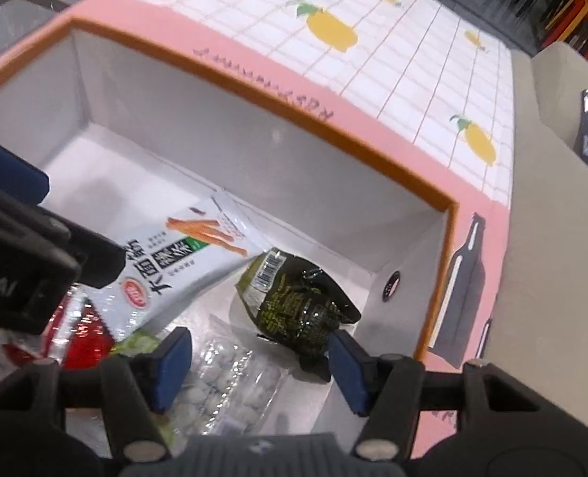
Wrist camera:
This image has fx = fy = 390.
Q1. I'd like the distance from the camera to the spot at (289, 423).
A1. roughly 24.6 cm

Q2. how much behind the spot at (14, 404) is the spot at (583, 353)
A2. roughly 29.4 cm

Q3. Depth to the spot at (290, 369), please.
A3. roughly 26.4 cm

